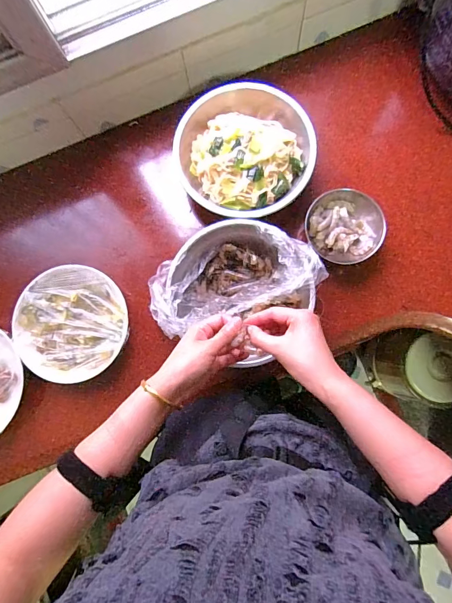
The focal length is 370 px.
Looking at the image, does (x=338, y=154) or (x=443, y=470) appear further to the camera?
(x=338, y=154)

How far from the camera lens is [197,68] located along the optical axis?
1.932 ft

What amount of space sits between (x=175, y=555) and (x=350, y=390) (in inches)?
9.48

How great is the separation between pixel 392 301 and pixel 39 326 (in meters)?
0.55

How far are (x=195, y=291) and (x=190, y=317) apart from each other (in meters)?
0.07

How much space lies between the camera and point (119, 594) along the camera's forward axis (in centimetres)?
18.0

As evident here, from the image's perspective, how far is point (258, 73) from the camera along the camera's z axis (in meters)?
0.62

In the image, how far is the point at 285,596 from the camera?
0.19 m

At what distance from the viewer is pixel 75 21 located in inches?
20.19

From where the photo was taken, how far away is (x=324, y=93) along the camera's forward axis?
61.5 centimetres

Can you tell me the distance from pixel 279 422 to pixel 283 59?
1.947 ft

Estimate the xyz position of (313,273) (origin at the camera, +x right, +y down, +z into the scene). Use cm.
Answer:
(12.3, -4.0, 51.5)

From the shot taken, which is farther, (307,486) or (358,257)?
(358,257)

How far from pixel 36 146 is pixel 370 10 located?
597 mm

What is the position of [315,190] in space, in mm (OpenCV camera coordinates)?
(146, -180, 595)

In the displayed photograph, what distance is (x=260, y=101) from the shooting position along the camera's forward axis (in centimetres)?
59.4

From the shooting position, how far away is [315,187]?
1.956ft

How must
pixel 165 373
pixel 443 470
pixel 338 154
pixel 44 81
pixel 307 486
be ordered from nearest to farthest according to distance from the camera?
pixel 307 486 < pixel 443 470 < pixel 165 373 < pixel 44 81 < pixel 338 154

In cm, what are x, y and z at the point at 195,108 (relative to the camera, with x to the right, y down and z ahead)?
(-4.6, -29.6, 56.3)

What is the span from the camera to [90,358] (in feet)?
1.84

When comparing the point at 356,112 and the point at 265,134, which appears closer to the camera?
the point at 265,134

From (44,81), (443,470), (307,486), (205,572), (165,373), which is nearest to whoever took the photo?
(205,572)

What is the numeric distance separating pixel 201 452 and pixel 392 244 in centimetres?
42.7
